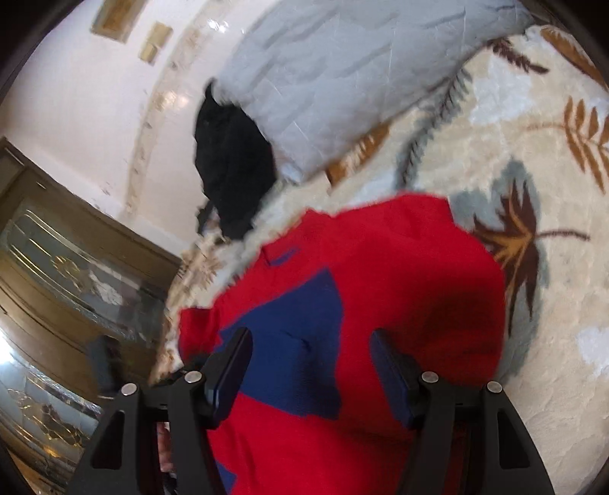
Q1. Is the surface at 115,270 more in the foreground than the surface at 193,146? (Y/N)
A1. N

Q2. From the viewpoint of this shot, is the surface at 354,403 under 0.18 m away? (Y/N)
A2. Y

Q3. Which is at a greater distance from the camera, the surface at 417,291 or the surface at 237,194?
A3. surface at 237,194

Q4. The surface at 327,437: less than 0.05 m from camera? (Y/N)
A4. N

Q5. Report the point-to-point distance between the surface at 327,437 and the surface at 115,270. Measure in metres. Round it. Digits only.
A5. 1.40

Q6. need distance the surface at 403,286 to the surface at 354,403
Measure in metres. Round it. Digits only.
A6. 0.08

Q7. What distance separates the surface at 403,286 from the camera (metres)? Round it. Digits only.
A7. 0.13

